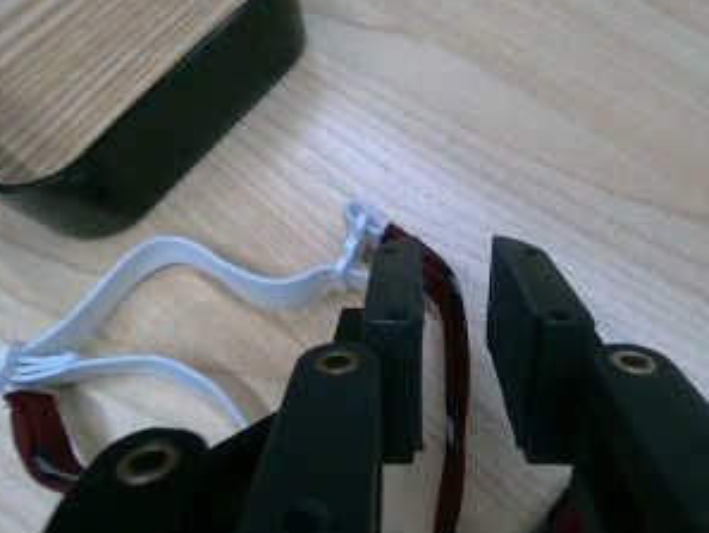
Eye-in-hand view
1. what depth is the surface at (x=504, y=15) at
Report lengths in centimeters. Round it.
16 centimeters
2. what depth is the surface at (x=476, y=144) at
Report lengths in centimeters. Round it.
14 centimeters
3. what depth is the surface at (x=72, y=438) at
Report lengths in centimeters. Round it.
13 centimeters
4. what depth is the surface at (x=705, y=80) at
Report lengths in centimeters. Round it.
14 centimeters
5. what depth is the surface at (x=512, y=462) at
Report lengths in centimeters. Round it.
12 centimeters
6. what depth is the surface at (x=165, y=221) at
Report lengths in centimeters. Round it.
15 centimeters
